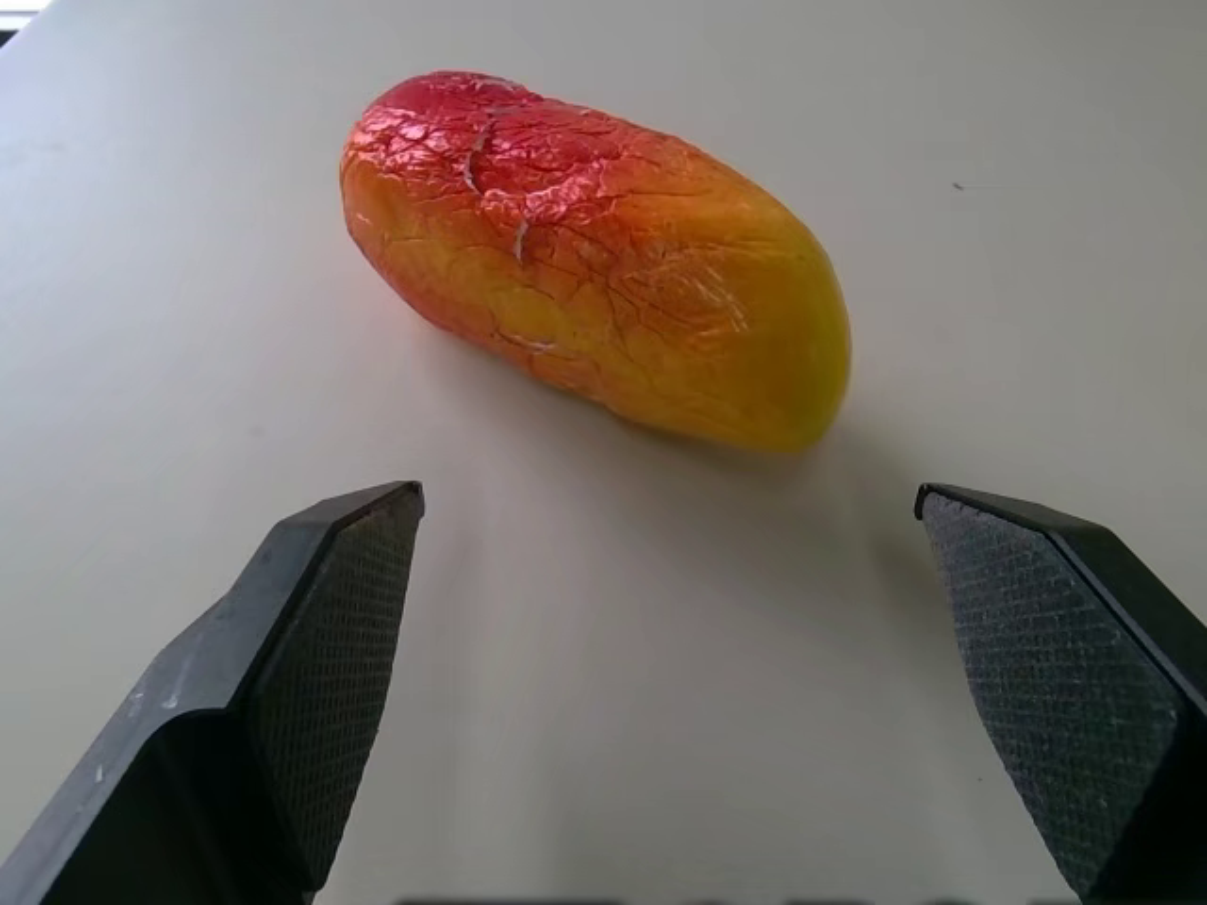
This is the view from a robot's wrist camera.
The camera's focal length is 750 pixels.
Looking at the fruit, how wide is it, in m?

0.046

